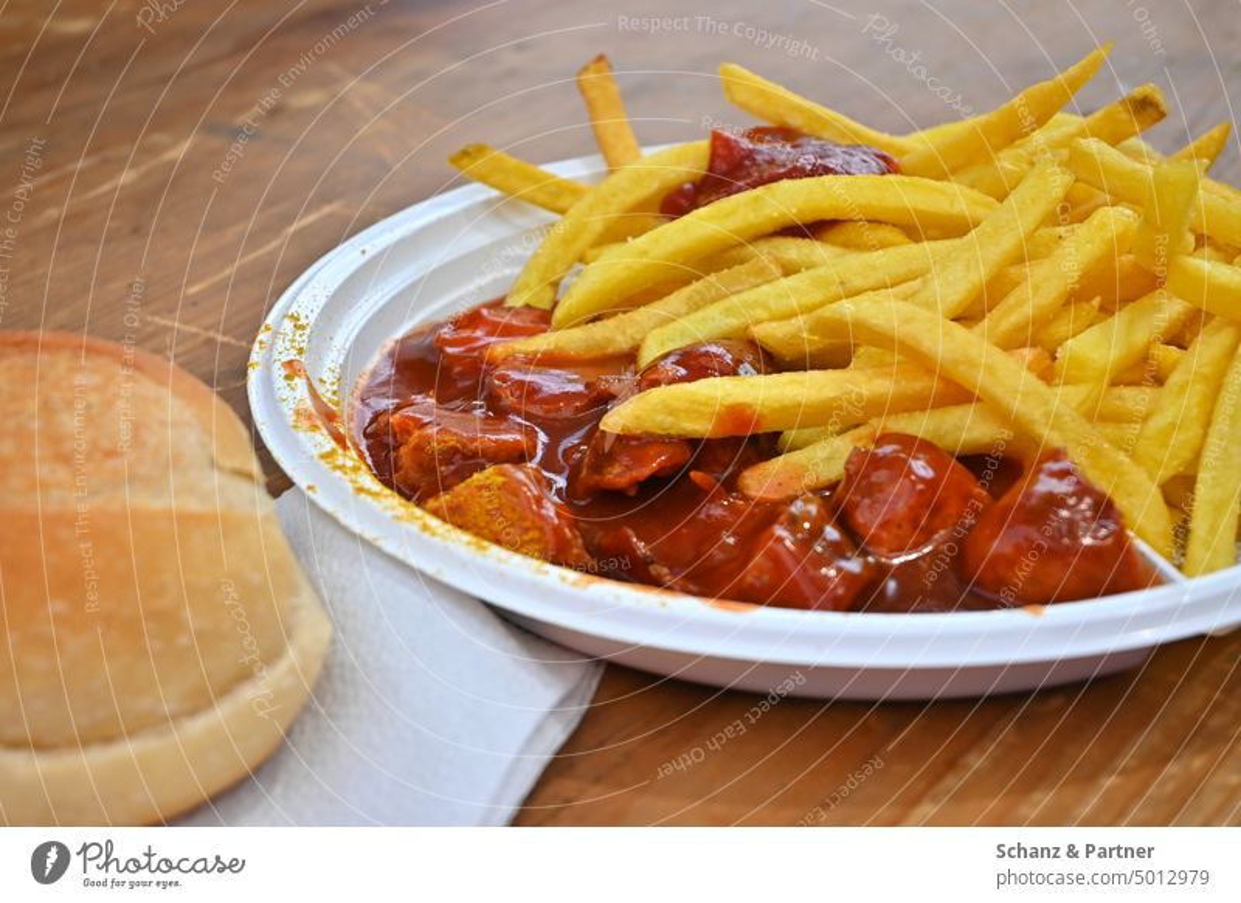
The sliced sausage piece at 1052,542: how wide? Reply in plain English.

The sliced sausage piece at 1052,542 is roughly 0.027 m across.

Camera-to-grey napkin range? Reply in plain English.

The camera depth at the grey napkin is 0.310 m.

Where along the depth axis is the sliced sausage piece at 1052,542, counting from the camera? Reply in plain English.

The distance from the camera to the sliced sausage piece at 1052,542 is 0.319 m.

